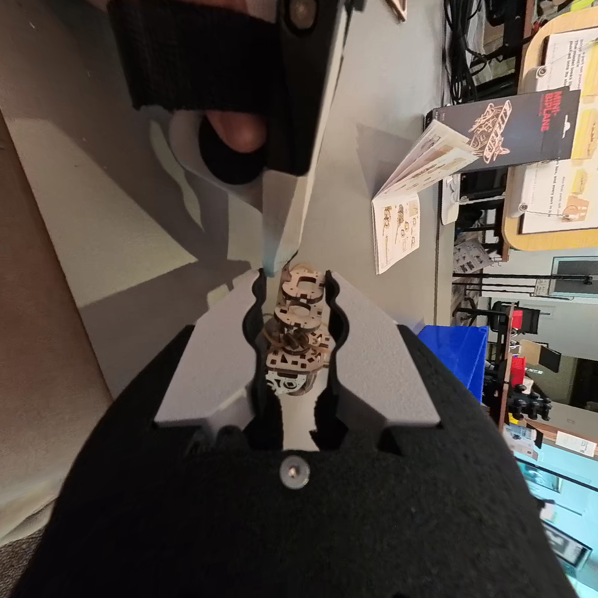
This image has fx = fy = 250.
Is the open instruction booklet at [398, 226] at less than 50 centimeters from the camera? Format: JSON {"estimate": true}
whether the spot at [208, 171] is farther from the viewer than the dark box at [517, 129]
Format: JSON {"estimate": false}
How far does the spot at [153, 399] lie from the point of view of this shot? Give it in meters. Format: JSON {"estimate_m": 0.068}
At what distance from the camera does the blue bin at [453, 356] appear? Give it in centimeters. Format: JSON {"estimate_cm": 37.8}
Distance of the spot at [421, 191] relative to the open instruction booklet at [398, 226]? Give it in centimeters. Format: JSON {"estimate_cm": 12.7}
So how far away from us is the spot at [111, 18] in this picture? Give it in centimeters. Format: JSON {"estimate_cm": 6.2}
